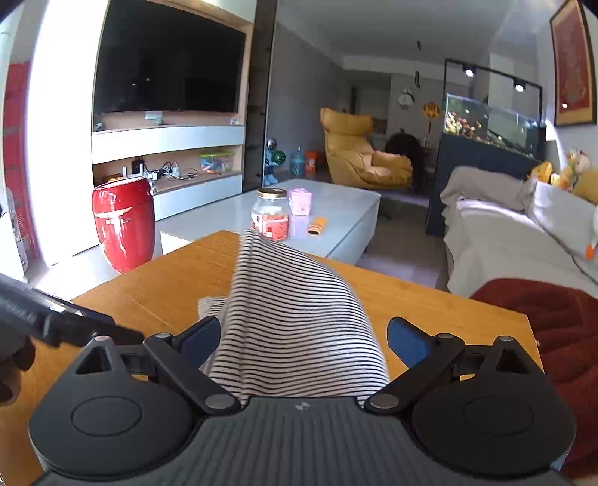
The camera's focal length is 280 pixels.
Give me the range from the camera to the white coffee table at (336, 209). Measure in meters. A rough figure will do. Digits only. 1.1
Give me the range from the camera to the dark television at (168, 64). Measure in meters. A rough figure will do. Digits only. 1.7
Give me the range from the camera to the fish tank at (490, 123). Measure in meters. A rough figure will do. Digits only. 1.8
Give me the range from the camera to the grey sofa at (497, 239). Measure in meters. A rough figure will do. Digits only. 0.9
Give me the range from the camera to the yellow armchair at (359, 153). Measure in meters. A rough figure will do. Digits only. 2.2
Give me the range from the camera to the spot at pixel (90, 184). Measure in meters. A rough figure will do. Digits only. 1.4
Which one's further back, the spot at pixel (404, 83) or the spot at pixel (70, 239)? spot at pixel (404, 83)
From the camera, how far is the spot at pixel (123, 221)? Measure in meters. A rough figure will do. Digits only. 0.8
